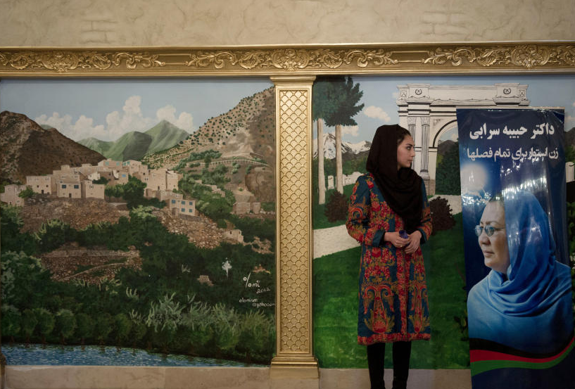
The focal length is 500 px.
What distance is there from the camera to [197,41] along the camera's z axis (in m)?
3.61

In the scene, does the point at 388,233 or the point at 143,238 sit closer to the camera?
the point at 388,233

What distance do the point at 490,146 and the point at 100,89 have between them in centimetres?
278

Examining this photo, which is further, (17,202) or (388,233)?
(17,202)

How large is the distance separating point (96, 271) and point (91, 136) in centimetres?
98

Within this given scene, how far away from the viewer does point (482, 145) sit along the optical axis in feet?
10.9

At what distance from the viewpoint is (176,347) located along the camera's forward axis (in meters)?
3.61

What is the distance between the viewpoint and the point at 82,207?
146 inches

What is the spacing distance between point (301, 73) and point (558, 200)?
1.94 m

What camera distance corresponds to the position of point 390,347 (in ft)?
11.7

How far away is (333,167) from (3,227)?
2.43 m

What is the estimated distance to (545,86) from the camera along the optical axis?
3494mm

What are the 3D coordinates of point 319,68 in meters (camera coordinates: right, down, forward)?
(0.22, -0.88, 3.55)

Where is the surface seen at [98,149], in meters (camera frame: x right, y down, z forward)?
(-1.37, -0.33, 3.72)

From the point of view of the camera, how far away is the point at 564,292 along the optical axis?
10.7 ft

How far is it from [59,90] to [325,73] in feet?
6.38

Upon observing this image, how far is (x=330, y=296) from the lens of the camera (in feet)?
11.7

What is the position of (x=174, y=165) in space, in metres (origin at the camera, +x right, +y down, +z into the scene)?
(-0.81, -0.21, 3.68)

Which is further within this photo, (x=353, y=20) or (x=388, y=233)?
(x=353, y=20)

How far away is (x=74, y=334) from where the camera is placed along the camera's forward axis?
3654mm

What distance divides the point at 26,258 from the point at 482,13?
3677mm
